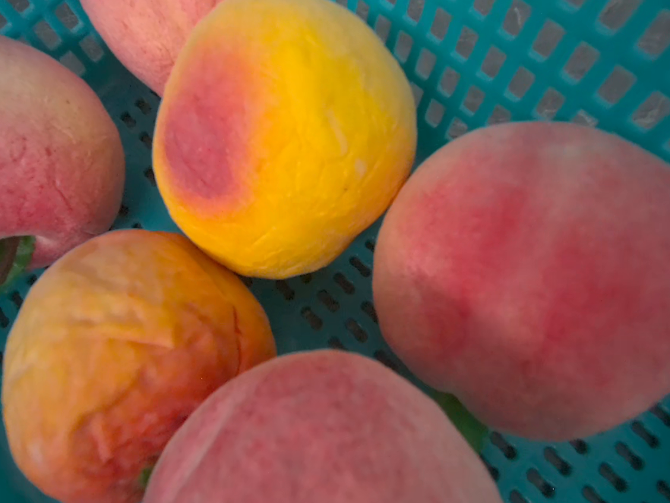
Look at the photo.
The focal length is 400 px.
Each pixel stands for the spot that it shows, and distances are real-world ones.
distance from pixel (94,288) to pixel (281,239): 0.045 m
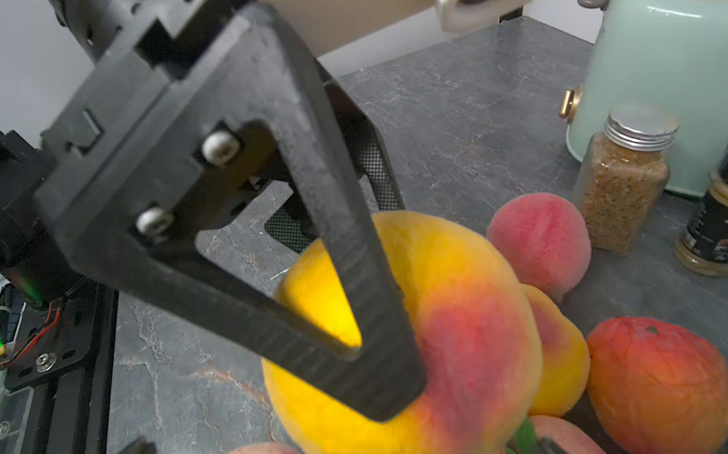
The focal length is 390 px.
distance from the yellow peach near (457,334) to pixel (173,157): 0.073 m
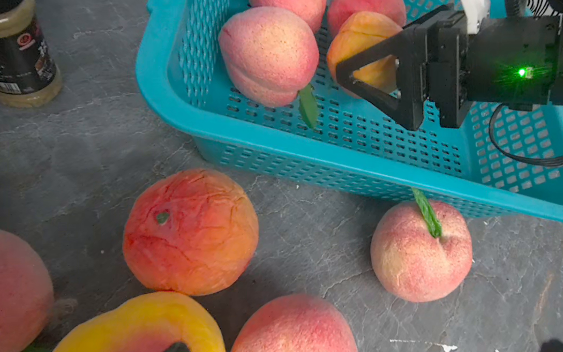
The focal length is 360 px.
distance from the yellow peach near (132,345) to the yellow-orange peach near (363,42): 0.229 m
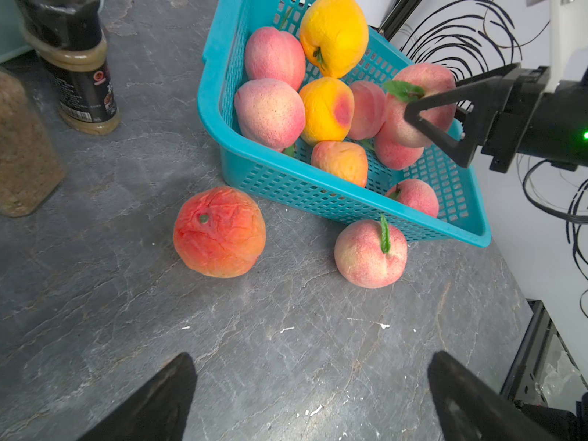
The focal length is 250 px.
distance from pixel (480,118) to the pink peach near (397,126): 0.085 m
